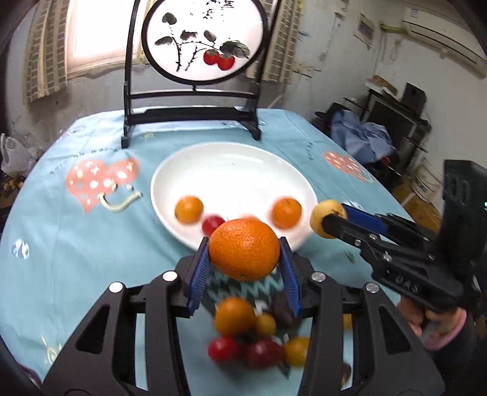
Do you know how wide the orange at x=242, y=246 is, in millimeters?
Answer:
~41 mm
Which is closer to the camera if you compare the orange at x=242, y=246 and the small yellow fruit at x=328, y=206?
Answer:
the orange
distance from camera to the tomato at x=224, y=348, in millimeters?
Answer:
~122 mm
